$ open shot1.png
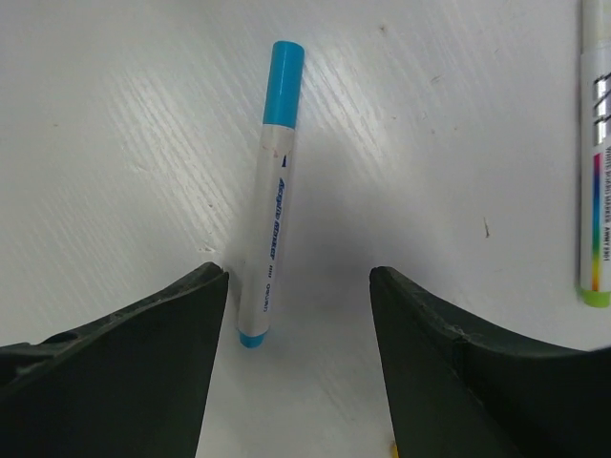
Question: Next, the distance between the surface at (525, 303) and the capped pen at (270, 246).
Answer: Approx. 112 mm

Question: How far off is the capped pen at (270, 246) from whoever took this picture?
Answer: Approx. 153 mm

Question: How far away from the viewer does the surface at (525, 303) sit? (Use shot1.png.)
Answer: Approx. 160 mm

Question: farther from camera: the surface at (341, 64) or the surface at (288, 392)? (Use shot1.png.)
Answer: The surface at (288, 392)

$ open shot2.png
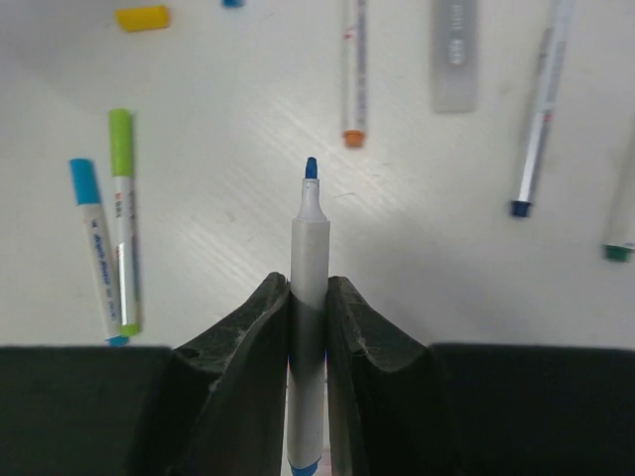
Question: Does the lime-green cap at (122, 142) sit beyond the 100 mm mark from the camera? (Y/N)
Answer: Y

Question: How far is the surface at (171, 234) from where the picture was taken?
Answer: Approx. 242 mm

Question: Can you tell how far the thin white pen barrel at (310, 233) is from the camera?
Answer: Approx. 135 mm

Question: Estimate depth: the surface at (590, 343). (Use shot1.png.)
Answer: Approx. 162 mm

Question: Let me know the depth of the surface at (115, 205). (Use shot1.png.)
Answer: Approx. 158 mm

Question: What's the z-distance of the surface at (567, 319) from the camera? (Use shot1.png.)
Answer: Approx. 161 mm

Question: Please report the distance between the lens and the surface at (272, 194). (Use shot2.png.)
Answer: Approx. 231 mm

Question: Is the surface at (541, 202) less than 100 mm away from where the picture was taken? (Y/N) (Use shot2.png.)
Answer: N

